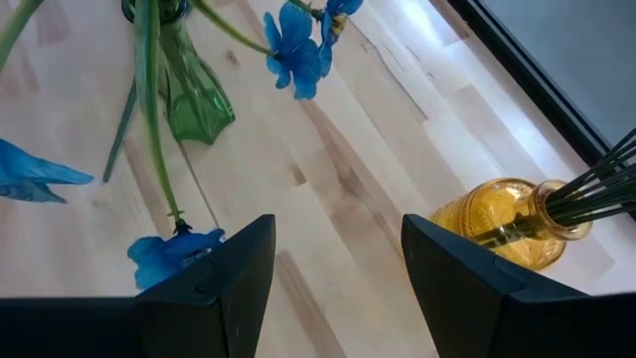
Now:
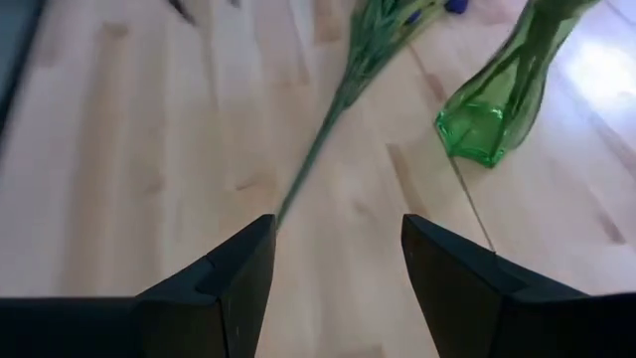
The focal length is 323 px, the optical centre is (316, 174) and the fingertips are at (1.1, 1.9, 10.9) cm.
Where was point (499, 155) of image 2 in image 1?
[213, 131]
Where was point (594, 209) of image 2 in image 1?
[288, 161]
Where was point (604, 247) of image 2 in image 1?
[292, 188]
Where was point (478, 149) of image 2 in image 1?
[193, 131]
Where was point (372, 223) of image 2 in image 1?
[109, 214]
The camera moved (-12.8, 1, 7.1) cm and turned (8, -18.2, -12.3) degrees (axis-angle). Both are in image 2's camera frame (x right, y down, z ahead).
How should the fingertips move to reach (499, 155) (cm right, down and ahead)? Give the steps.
In image 1: (213, 131)
Lens distortion: small
Corrected for the turn = (213, 131) rotated by (-8, 18.2, 12.3) degrees = (325, 168)
Parallax in x = 325 − 499 = -174 px
Pixels from centre = 325 − 316 = 9 px
Depth = (focal length × move right − pixels from centre × move ahead) ÷ parallax = (323 × (-12.8) − 9 × 7.1) ÷ (-174) = (-4134.4 − 63.9) ÷ (-174) = -4198.3 ÷ (-174) = 24.1 cm
Right of the camera = (x − centre x) × depth ÷ focal length = (499 − 316) × 24.1 ÷ 323 = 13.7 cm
Down from the camera = (y − centre y) × depth ÷ focal length = (155 − 174) × 24.1 ÷ 323 = -1.4 cm
From the fingertips = (right, down, depth) − fingertips = (13.7, -1.4, 24.1) − (1.1, 1.9, 10.9) = (12.6, -3.3, 13.2) cm
Between the fingers? no
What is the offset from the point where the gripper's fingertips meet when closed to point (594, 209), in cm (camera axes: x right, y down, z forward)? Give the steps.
In image 1: (288, 161)
Lens distortion: small
Corrected for the turn = (288, 161) rotated by (-8, 18.2, 12.3) degrees = (390, 212)
Parallax in x = 390 − 594 = -204 px
Pixels from centre = 390 − 316 = 74 px
Depth = (focal length × move right − pixels from centre × move ahead) ÷ parallax = (323 × (-12.8) − 74 × 7.1) ÷ (-204) = (-4134.4 − 525.4) ÷ (-204) = -4659.8 ÷ (-204) = 22.8 cm
Right of the camera ≈ 20.0 cm
Down from the camera ≈ 2.5 cm
From the fingertips = (right, down, depth) − fingertips = (20.0, 2.5, 22.8) − (1.1, 1.9, 10.9) = (18.9, 0.6, 11.9) cm
Between the fingers? no
